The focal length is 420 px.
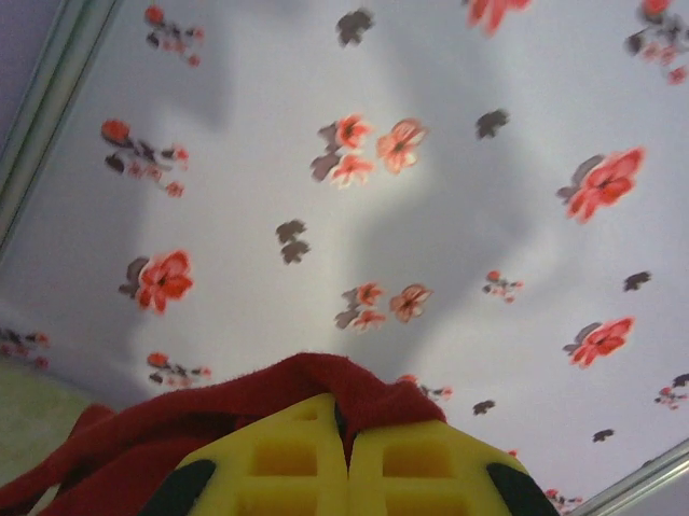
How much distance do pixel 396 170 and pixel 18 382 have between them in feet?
2.014

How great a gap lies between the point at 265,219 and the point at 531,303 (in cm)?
42.8

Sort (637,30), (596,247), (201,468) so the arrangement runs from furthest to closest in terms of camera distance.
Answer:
(596,247) > (637,30) > (201,468)

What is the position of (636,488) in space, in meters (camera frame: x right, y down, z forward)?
(0.604, 0.477, 0.868)

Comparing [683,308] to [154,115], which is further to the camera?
[683,308]

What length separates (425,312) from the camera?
658 millimetres

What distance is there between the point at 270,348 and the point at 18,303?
36.3cm

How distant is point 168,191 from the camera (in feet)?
1.767

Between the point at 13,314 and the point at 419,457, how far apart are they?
72.7 centimetres

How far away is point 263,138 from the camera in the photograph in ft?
1.698

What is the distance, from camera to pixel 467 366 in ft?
2.348

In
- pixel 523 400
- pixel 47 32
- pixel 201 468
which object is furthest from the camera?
pixel 523 400

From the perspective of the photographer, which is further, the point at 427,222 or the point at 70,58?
the point at 427,222

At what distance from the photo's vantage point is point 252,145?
52.1 centimetres

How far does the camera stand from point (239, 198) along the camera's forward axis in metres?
0.551

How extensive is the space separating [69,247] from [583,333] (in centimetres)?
79.1

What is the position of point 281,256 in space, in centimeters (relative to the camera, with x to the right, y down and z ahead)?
(-8.7, -0.2, 59.4)

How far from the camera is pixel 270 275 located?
0.607m

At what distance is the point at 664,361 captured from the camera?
739 millimetres

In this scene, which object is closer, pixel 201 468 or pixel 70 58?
pixel 201 468

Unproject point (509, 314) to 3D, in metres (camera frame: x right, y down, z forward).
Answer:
(0.262, 0.089, 0.671)

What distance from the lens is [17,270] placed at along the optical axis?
1.885 ft

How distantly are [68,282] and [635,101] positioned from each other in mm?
791
